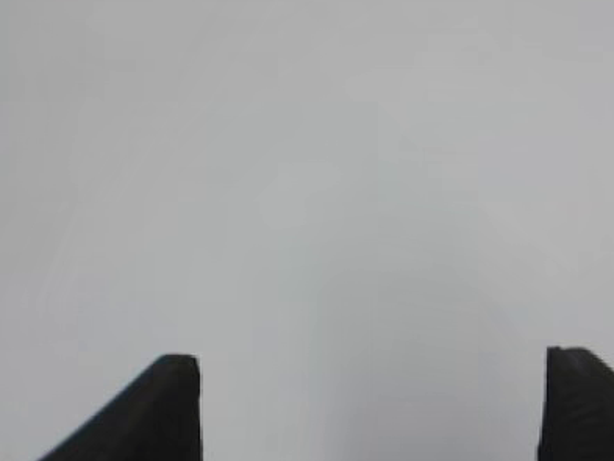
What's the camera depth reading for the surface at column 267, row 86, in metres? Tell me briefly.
0.494 m or so.
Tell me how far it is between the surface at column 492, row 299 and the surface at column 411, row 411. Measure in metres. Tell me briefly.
About 0.075 m apart.
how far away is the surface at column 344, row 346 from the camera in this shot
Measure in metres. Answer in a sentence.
It's about 0.378 m away.
